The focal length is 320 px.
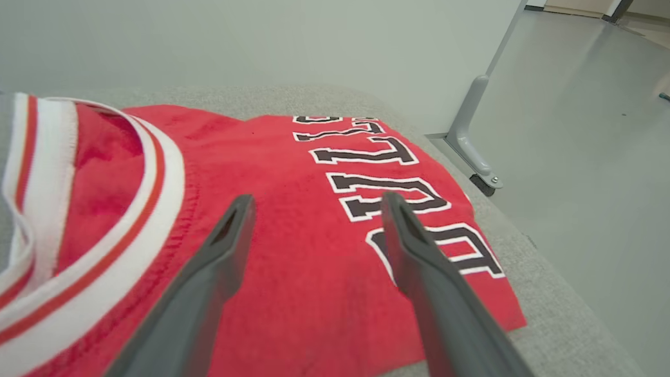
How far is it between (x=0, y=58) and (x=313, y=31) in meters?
0.47

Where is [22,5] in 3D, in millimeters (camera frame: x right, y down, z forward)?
(-409, -241, 359)

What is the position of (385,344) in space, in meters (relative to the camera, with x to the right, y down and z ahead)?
(0.020, 0.063, 0.132)

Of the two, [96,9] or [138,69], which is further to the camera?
[138,69]

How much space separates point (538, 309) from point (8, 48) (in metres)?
0.65

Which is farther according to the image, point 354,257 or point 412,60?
point 412,60

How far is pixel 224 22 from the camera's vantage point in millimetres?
473

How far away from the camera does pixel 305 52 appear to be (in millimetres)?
558

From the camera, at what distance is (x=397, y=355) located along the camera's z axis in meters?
0.13

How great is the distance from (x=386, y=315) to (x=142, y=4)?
1.676ft

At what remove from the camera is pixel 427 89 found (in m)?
0.72

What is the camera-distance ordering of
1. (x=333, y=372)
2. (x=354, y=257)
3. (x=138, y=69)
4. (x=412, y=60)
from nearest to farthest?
(x=333, y=372)
(x=354, y=257)
(x=138, y=69)
(x=412, y=60)

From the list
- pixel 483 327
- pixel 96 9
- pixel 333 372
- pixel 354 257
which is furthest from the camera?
pixel 96 9

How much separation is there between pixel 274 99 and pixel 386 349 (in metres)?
0.21

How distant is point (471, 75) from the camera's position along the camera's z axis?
0.74 metres

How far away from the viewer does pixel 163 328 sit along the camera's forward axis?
0.06 metres

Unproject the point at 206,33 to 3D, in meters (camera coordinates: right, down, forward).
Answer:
(-0.201, -0.244, 0.473)

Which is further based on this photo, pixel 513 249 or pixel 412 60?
pixel 412 60

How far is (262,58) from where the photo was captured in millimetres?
537

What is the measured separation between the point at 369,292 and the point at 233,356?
6.2 cm

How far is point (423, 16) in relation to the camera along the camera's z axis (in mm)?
597

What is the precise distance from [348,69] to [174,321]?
61.2cm

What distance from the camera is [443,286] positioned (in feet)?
0.25
